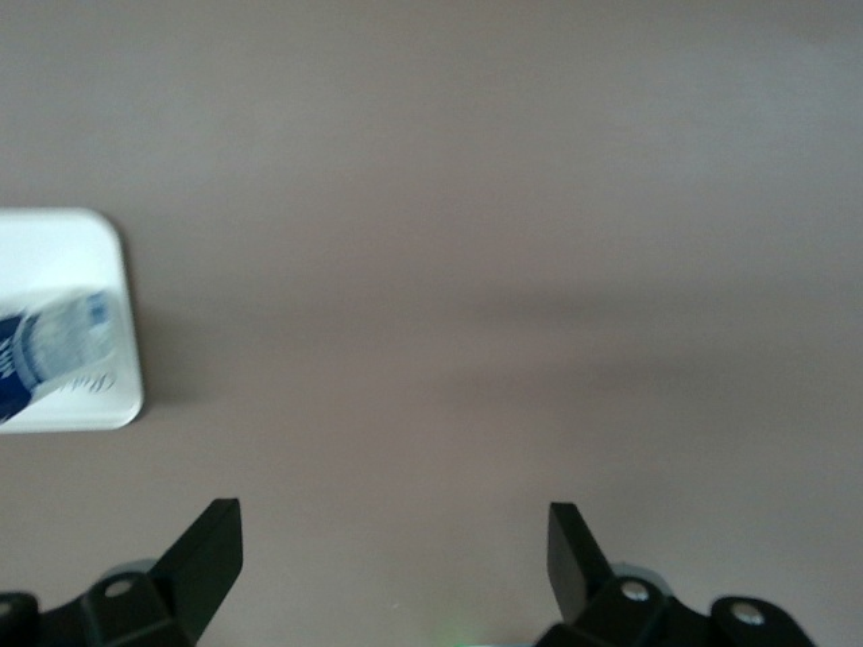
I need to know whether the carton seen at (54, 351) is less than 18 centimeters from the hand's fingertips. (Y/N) N
